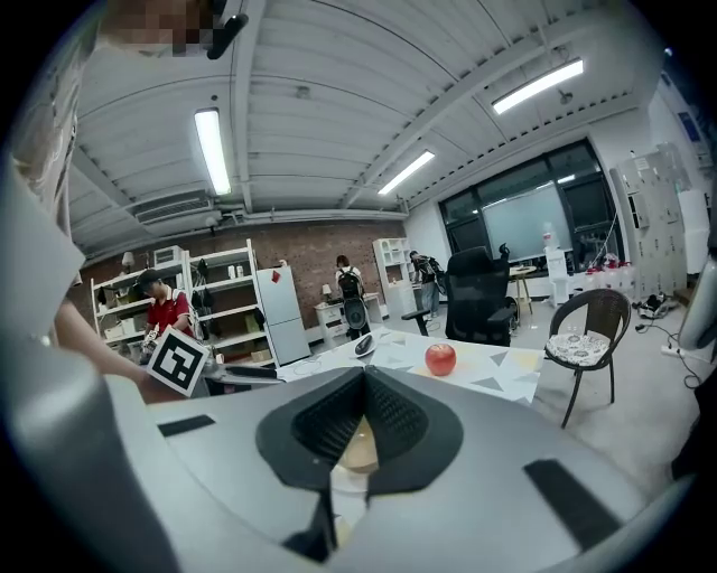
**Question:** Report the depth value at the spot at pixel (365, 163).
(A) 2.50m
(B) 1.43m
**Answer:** (A)

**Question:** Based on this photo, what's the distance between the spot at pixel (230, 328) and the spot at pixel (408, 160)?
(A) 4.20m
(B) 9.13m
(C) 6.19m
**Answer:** (A)

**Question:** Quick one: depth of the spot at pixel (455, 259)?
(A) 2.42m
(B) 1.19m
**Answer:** (B)

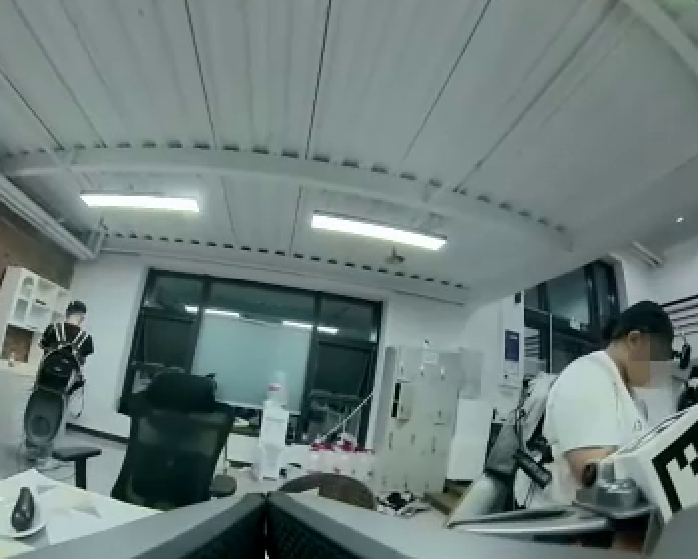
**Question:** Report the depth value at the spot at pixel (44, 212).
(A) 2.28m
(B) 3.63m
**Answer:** (A)

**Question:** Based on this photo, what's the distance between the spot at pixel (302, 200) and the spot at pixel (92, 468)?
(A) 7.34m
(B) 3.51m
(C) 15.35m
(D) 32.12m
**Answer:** (B)

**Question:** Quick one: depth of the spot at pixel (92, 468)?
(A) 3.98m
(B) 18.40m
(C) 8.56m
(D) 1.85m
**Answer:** (D)

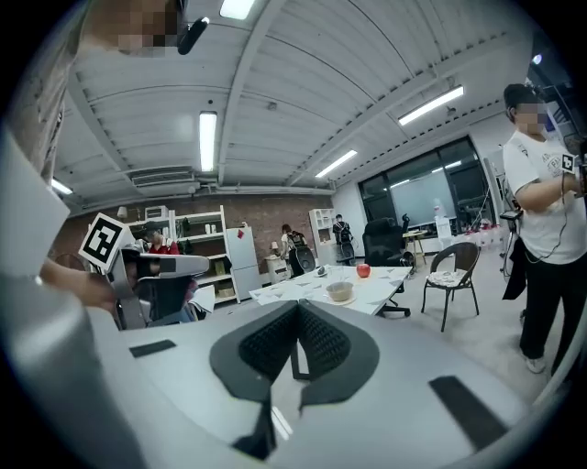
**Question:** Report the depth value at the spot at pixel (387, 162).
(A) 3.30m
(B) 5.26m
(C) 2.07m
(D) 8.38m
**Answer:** (A)

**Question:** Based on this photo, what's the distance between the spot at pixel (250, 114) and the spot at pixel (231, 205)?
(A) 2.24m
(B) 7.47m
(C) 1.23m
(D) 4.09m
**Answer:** (A)

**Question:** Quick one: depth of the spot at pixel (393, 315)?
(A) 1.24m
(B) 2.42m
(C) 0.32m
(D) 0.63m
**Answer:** (A)

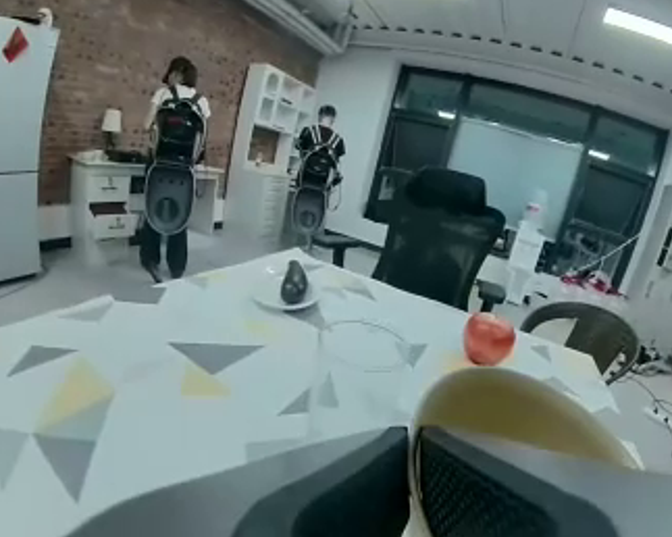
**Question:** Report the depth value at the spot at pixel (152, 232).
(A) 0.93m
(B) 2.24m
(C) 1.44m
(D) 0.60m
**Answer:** (B)

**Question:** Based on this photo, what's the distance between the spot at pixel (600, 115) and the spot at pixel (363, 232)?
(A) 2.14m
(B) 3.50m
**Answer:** (B)

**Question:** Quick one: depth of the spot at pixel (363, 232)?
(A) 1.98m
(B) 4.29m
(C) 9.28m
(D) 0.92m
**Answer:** (B)

